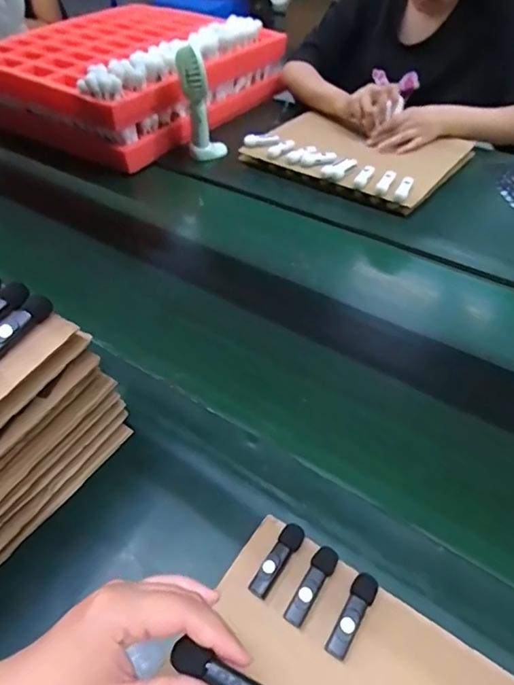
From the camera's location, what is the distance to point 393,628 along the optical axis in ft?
1.28

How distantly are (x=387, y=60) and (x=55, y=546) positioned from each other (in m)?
1.08

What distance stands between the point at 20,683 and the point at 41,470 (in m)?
0.21

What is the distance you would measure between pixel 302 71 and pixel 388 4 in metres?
0.23

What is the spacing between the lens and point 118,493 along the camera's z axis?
1.583ft

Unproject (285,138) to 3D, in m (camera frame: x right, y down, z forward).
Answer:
(0.053, -0.374, 0.930)

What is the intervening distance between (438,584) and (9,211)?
783 millimetres

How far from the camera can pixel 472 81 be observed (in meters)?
1.02

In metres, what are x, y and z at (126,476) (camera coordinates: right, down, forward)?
(-0.128, 0.130, 0.493)

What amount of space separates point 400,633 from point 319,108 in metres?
0.92

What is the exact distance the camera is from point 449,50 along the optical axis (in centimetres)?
101.2

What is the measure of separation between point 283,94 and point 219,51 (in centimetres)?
23.1

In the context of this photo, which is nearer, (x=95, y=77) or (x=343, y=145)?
(x=95, y=77)

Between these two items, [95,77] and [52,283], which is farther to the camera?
[95,77]

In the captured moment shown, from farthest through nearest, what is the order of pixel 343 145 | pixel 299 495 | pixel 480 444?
pixel 343 145, pixel 480 444, pixel 299 495

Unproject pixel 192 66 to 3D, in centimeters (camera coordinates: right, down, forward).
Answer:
(-10.4, -44.5, 81.6)

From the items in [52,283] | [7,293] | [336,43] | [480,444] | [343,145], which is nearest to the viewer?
[7,293]

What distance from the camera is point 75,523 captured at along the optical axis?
0.47 meters

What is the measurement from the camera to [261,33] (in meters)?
1.04

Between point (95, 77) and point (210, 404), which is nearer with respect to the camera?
point (210, 404)

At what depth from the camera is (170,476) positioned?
48.5 centimetres

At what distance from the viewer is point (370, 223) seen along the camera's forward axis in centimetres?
81.7

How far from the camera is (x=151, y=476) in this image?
0.49m
